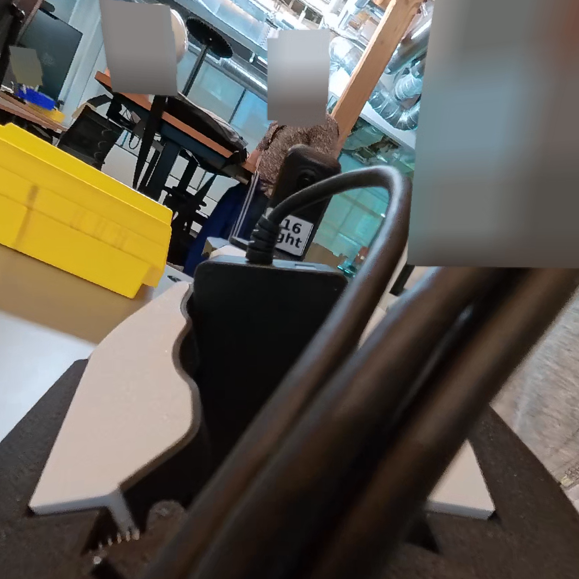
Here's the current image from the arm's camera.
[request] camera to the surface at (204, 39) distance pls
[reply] Close to 2977 millimetres.
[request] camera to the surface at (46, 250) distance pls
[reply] Close to 397 millimetres.
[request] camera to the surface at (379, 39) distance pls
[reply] Close to 2812 millimetres.
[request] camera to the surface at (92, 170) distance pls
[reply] Close to 558 millimetres.
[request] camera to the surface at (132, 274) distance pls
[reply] Close to 433 millimetres.
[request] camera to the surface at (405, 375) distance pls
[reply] Close to 47 millimetres.
